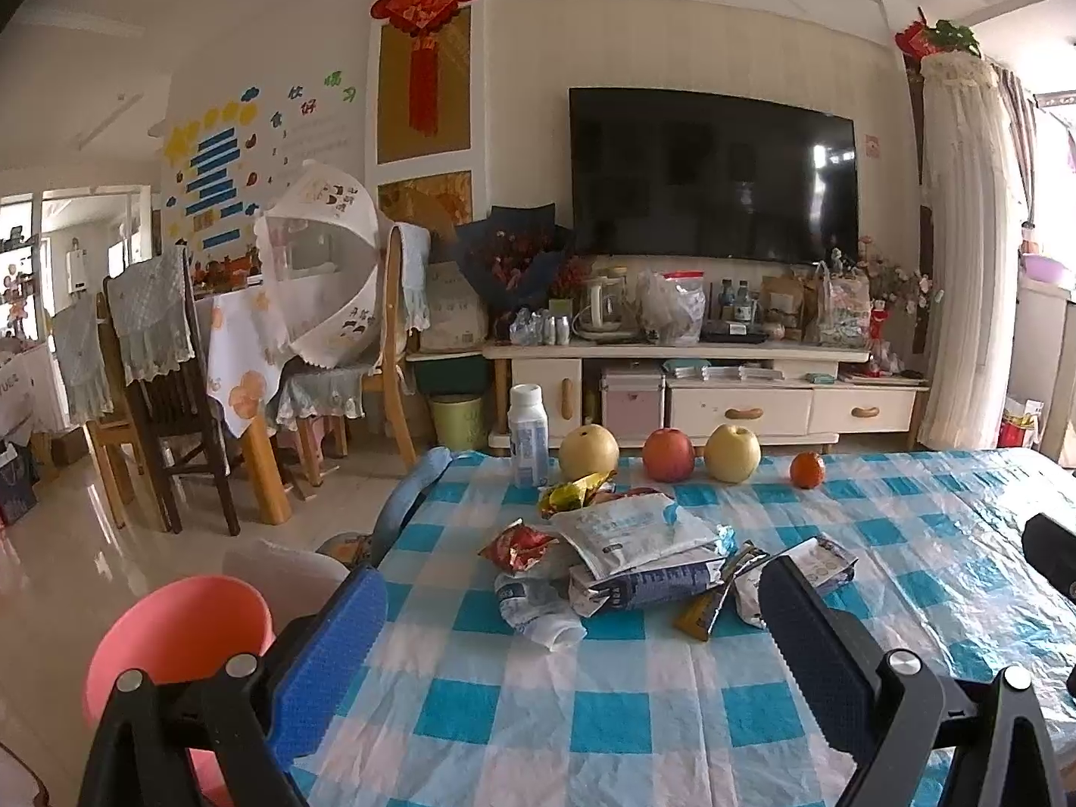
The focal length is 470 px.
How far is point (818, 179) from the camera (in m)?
1.487
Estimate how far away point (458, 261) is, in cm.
150.8
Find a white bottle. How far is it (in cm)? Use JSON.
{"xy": [528, 437], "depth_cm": 58.8}
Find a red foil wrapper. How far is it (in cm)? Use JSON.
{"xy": [519, 547], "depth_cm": 37.5}
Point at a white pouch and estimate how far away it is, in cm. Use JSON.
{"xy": [632, 532], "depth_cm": 40.8}
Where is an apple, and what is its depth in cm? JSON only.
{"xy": [668, 455], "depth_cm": 60.1}
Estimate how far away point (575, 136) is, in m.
1.491
